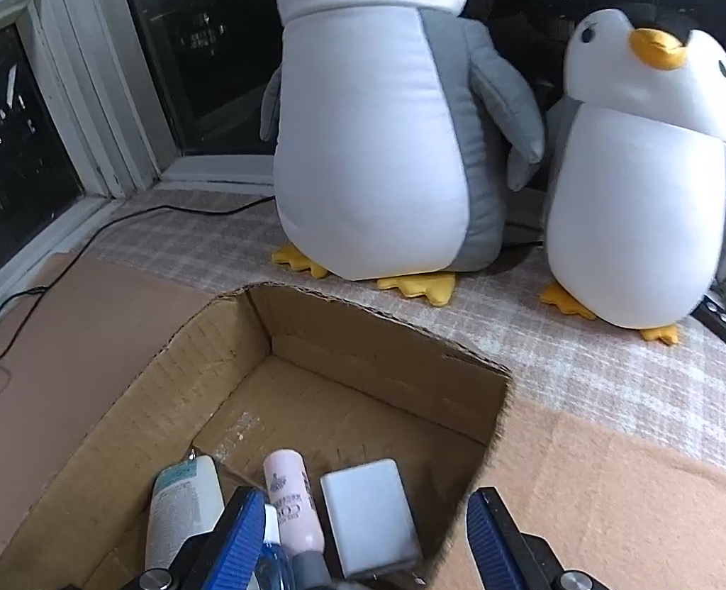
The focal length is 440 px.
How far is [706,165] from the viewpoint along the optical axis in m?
0.178

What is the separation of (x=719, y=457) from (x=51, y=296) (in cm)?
61.9

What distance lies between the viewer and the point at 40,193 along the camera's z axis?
485mm

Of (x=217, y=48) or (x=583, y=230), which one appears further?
(x=217, y=48)

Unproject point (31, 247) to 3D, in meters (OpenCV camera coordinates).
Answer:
(-0.448, -0.091, 0.474)

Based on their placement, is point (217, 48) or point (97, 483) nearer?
point (97, 483)

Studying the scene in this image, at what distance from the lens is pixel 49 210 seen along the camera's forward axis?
505 mm

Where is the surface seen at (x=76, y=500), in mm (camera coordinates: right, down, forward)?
(-148, 96, 170)

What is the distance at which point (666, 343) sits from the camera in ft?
0.833

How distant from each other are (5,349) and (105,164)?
291mm

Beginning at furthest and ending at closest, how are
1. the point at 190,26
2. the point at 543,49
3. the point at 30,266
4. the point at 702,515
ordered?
1. the point at 30,266
2. the point at 190,26
3. the point at 543,49
4. the point at 702,515

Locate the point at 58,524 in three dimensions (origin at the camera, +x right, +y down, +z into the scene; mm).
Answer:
(-157, 107, 159)

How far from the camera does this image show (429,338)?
194mm

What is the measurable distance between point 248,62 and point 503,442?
446mm

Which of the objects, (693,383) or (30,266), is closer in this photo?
(693,383)

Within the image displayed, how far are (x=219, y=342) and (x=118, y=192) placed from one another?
0.449 meters

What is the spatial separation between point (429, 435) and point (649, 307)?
0.529ft

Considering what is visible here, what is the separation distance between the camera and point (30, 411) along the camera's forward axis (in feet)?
0.927

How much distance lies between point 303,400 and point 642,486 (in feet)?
0.653

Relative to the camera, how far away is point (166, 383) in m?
0.218

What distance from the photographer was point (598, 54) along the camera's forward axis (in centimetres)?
18.7

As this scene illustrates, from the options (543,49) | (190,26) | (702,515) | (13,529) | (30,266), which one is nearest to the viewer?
(702,515)

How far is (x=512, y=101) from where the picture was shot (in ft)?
0.775
